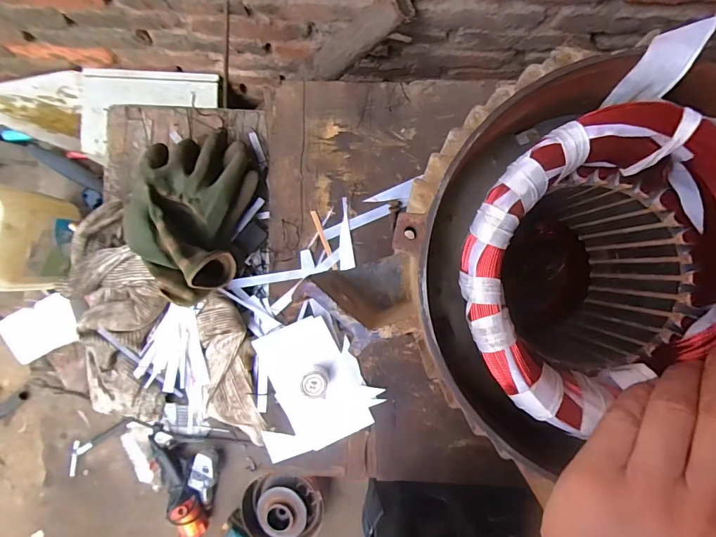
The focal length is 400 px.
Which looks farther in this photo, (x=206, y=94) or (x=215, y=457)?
(x=215, y=457)

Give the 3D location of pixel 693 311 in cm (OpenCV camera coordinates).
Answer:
(20.8, 2.6, 25.0)

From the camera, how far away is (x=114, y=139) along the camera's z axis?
50.1 centimetres

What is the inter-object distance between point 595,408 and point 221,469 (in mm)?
1427

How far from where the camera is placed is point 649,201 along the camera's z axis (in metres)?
0.26

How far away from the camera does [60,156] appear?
127.2cm

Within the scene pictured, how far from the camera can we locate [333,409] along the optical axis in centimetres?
49.1

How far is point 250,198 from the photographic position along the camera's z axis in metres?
0.47

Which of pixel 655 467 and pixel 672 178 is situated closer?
pixel 655 467

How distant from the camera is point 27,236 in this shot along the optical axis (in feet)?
3.33

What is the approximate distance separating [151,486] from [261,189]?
4.594 ft

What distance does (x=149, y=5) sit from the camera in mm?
681

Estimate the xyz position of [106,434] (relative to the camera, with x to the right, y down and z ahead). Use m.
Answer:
(-0.894, 0.589, 1.430)

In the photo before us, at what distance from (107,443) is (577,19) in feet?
5.89

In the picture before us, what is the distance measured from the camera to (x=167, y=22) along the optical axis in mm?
727

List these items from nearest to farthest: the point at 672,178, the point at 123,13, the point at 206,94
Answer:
the point at 672,178
the point at 123,13
the point at 206,94

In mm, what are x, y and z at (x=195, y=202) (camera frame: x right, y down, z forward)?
(-172, -70, 426)

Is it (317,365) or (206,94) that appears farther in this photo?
(206,94)

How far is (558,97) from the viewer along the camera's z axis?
0.782 ft

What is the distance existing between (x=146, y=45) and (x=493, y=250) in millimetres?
887

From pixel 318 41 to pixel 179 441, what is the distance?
1305 millimetres

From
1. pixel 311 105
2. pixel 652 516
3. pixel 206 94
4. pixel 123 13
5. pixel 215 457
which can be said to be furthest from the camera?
pixel 215 457

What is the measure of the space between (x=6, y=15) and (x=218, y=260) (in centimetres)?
69.8
